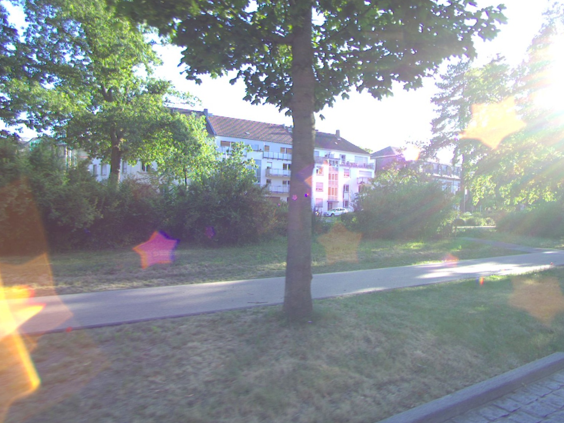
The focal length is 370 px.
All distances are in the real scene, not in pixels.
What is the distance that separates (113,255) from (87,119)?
2204cm

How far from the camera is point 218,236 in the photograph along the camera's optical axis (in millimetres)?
10811

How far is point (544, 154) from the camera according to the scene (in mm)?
25817

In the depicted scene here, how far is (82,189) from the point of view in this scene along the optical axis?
774 centimetres

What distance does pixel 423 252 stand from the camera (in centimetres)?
1136

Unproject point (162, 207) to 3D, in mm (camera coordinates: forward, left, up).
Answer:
(11121, 3633, 126)

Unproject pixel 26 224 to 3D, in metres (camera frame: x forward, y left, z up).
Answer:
(7.96, 5.65, -0.28)

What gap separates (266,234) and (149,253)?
4967 millimetres

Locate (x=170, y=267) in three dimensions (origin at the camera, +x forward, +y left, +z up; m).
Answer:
(7.38, 2.24, -1.07)

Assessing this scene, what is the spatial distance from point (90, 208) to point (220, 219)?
337 cm

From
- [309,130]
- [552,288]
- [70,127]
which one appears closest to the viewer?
[309,130]

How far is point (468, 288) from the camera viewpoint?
21.9 feet

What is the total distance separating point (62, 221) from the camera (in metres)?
8.52

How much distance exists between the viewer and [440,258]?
1033 cm

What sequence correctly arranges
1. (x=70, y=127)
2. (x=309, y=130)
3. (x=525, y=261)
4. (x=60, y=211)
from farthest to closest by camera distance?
1. (x=70, y=127)
2. (x=525, y=261)
3. (x=60, y=211)
4. (x=309, y=130)

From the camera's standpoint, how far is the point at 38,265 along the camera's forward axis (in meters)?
6.64

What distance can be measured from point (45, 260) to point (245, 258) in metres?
4.07

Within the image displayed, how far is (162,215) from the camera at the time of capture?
37.3 feet

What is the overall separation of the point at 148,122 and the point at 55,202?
21.3 m

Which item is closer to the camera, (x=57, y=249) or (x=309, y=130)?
(x=309, y=130)

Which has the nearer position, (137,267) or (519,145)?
(137,267)

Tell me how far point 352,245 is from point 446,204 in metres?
5.77
